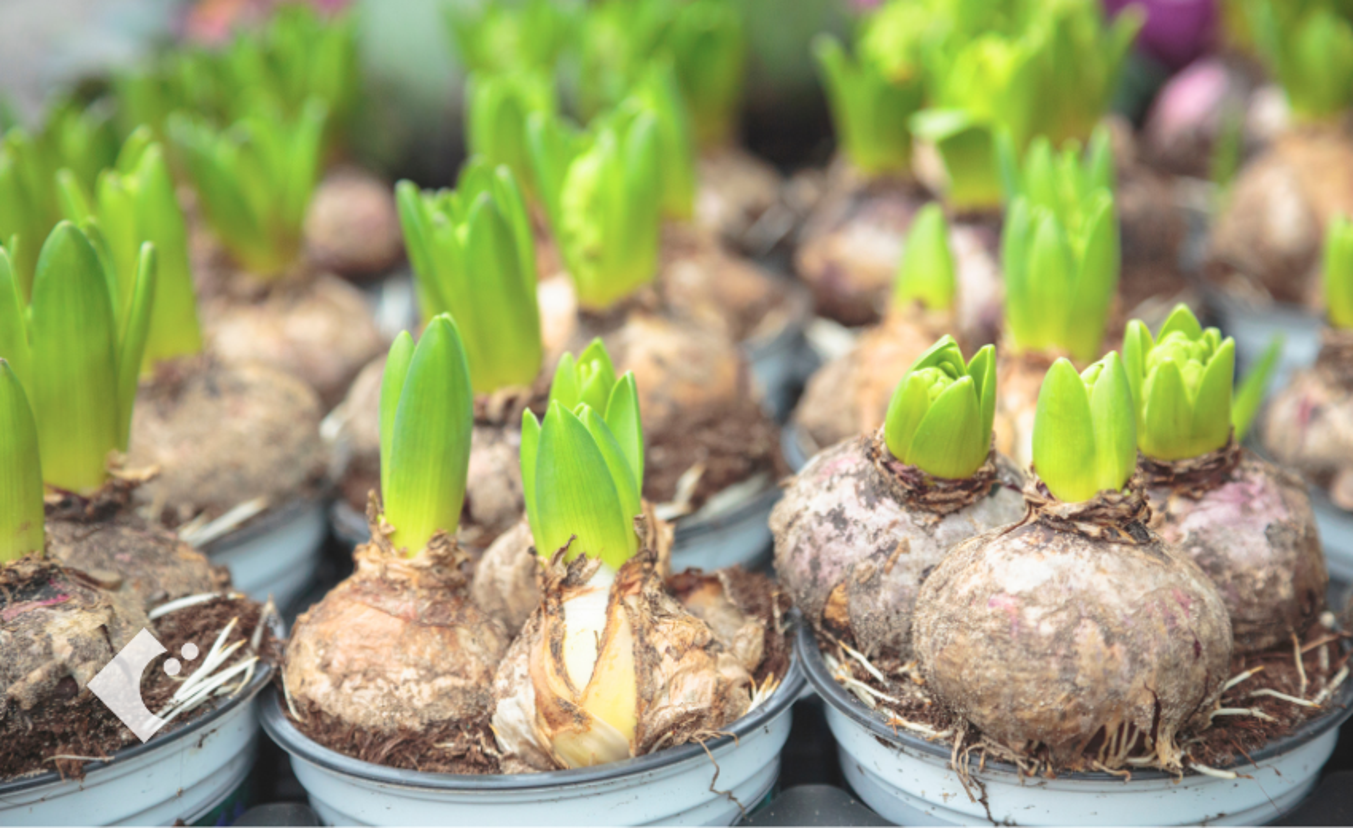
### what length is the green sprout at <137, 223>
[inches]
Maybe 2.2 inches.

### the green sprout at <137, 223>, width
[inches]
Roughly 0.8 inches.

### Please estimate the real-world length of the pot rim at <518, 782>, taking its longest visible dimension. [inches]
Somewhere around 4.1 inches.

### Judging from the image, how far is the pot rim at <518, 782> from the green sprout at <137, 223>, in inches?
Somewhere around 8.0 inches.

